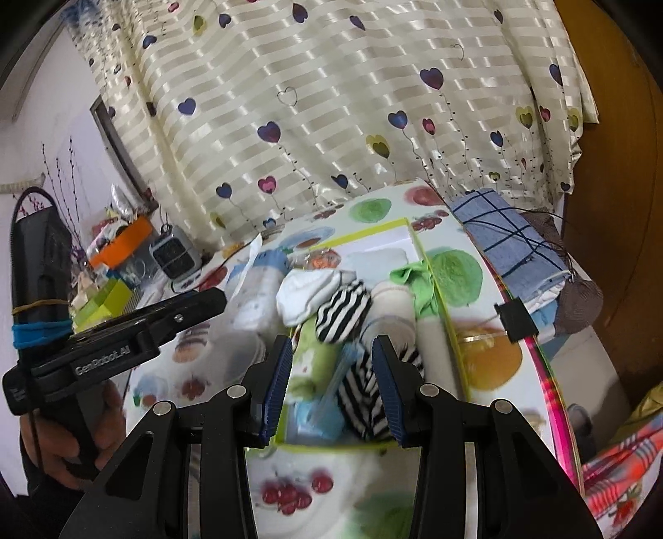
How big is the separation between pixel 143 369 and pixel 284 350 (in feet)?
1.480

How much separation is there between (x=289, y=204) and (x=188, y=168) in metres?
0.315

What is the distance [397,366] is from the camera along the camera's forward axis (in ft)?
0.303

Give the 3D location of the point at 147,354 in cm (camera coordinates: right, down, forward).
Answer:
(-8.8, 3.7, 9.6)

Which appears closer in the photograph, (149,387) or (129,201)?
(149,387)

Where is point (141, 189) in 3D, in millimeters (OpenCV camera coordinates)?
(-705, -332, 724)

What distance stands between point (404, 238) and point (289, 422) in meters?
0.280

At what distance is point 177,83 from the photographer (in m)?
0.433

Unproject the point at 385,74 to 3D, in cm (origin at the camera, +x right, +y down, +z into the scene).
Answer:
(12.9, -46.8, 43.8)

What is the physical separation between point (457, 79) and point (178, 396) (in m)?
0.873

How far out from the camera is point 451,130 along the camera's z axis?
54.5 centimetres

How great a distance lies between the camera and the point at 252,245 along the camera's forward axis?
343 mm

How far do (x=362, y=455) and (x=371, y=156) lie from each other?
0.646 metres

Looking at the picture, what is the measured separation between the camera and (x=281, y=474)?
17.2 cm

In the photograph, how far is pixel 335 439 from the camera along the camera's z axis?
16.9cm

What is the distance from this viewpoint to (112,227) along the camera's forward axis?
2.045ft

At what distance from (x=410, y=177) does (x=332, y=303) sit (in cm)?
54.3

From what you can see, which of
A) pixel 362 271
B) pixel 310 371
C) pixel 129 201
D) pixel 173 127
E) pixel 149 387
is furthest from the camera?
pixel 129 201

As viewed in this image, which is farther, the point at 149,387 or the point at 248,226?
the point at 248,226

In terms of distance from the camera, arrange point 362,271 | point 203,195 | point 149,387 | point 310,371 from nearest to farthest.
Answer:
point 310,371
point 362,271
point 149,387
point 203,195

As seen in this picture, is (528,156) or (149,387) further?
(528,156)

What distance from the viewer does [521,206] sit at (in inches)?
23.53

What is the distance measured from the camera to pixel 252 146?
59.6 cm
